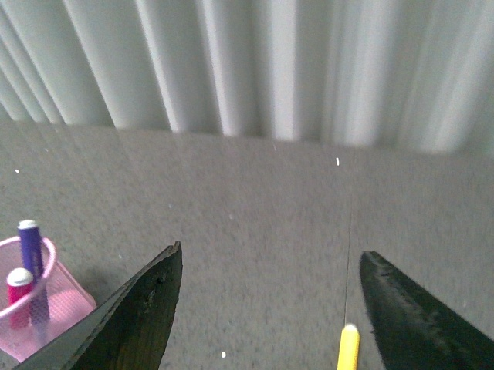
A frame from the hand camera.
Question: From the tips of the fingers, how far is it to the yellow marker? No need to be exact.
Answer: 23 centimetres

